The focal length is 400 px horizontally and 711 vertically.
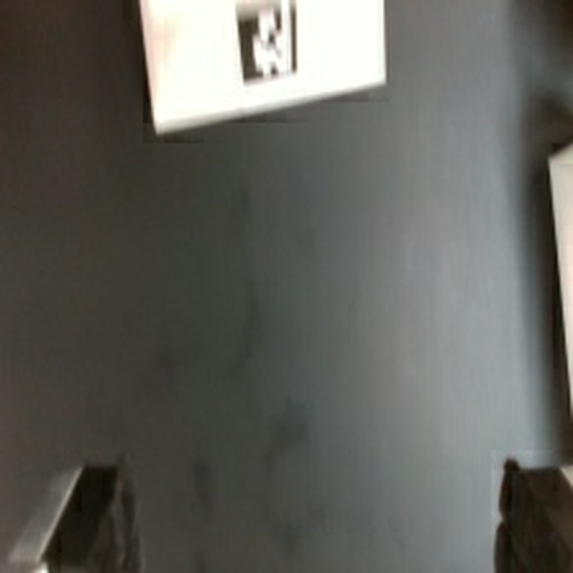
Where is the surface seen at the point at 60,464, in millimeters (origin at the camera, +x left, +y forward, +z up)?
(101, 178, -45)

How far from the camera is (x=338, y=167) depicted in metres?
0.167

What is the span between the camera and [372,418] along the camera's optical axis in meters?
0.185

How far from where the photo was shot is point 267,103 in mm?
158

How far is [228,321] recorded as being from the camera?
0.173m

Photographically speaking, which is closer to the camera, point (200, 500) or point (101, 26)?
point (101, 26)

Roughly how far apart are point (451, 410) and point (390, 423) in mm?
29

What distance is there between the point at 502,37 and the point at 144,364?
0.546ft

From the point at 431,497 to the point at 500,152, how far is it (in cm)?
9.4

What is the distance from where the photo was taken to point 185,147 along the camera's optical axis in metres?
0.161

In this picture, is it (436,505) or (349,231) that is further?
(436,505)

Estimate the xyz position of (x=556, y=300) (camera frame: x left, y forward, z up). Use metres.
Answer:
(-0.120, 0.183, -0.005)

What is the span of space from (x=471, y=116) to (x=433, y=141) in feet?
0.054

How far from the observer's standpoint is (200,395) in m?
0.178

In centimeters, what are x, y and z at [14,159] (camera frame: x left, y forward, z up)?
(10.7, 15.7, 2.7)

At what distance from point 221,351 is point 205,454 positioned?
29 mm

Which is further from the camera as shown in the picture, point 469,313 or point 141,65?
point 469,313

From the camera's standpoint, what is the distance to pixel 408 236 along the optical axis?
0.174 m

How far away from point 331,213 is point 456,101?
5.7 centimetres

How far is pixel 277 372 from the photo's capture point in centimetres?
17.9

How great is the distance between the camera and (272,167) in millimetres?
165
